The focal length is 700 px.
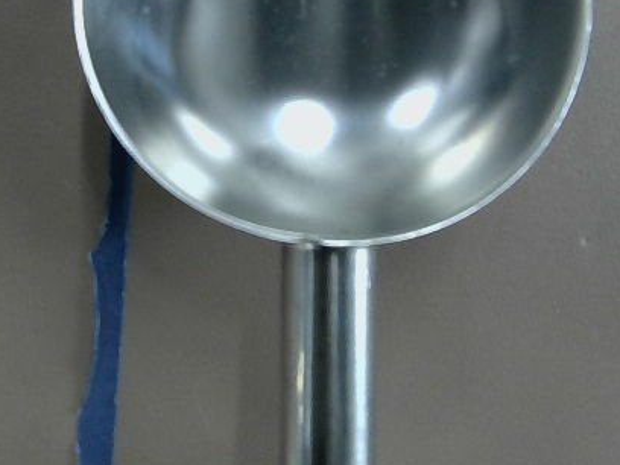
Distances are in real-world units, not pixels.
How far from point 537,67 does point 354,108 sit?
36mm

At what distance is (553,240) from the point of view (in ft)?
0.617

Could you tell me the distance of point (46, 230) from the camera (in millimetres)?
176

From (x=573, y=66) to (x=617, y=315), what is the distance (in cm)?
8.3

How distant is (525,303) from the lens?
19.0cm

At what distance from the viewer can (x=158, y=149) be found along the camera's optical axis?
5.11 inches

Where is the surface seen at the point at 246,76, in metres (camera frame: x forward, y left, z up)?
(0.139, 0.013, 0.031)

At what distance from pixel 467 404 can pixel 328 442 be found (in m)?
0.085

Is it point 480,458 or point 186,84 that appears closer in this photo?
point 186,84

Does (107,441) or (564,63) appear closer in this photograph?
(564,63)

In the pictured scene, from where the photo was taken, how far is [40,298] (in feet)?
0.588

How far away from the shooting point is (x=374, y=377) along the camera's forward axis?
0.190 m

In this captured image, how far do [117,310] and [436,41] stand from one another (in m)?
0.104

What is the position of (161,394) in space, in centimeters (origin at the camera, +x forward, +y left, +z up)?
(18.6, 3.9, -4.2)

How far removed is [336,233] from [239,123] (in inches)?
1.23

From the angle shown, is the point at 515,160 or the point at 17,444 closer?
the point at 515,160

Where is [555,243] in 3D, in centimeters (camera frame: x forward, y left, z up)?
(18.8, -6.4, -0.3)

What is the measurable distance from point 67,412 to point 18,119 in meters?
0.078

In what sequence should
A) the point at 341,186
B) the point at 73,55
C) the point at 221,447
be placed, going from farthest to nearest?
1. the point at 221,447
2. the point at 73,55
3. the point at 341,186

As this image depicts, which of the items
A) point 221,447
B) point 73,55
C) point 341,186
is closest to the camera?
point 341,186

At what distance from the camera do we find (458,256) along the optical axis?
7.34 inches

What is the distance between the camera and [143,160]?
0.126 meters

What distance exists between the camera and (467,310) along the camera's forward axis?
7.46 inches
